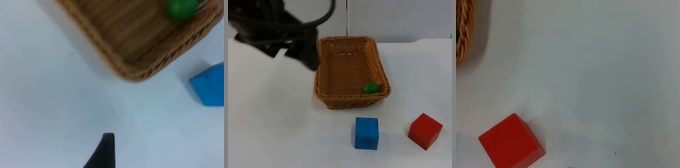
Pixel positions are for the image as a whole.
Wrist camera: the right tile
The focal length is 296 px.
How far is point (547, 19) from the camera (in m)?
0.424
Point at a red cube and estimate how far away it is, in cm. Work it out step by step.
Location: (510, 144)
Edges: (496, 124), (526, 167)
Span in pixels = √((526 - 496)² + (167 - 124)²) = 52 px
Physical span ≈ 6.2 cm
Distance from the camera = focal length · physical span / span in pixels = 296 · 6.2 / 52 = 35.3 cm
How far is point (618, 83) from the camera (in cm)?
39.3
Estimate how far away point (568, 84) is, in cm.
39.4
